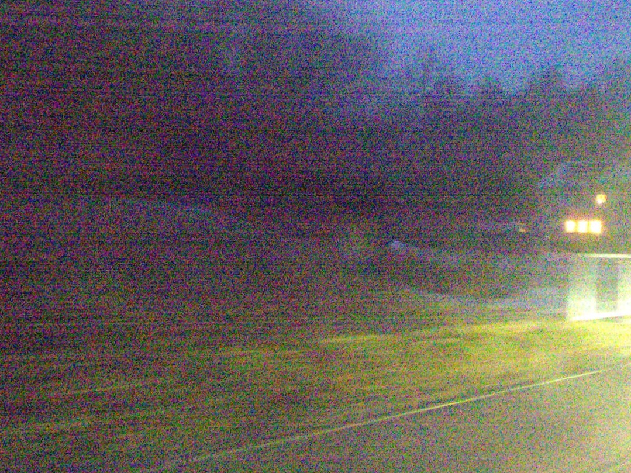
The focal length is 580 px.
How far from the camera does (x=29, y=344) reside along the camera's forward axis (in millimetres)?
5143

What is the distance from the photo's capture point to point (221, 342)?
5.92m

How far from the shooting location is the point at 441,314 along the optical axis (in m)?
8.14

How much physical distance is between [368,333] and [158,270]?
344 centimetres

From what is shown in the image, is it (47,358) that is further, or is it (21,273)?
(21,273)

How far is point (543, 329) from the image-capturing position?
7364mm

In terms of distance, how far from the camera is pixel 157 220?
44.2 ft

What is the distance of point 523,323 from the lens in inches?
296

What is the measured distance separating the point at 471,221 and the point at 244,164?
19.6 meters

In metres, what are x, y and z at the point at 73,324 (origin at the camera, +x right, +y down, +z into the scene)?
(-1.96, 0.70, 5.08)

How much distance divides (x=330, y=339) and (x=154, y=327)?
5.81ft

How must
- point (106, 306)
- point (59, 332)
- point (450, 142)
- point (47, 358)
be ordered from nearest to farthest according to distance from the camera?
point (47, 358), point (59, 332), point (106, 306), point (450, 142)

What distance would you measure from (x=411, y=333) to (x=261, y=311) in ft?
6.57

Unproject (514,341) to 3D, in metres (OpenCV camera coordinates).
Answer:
(2.40, 1.22, 6.71)

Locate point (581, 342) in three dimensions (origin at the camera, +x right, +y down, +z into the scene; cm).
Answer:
(344, 131, 708)

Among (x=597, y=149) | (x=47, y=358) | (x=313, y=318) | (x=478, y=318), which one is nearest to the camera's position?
(x=47, y=358)

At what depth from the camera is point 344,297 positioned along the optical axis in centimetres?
859

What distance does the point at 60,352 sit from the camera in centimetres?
503

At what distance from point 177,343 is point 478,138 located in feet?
107

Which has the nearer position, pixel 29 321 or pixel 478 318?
pixel 29 321

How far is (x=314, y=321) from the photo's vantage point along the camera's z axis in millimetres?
7265

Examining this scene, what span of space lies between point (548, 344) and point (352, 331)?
95.7 inches

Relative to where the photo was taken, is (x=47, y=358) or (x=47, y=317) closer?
(x=47, y=358)
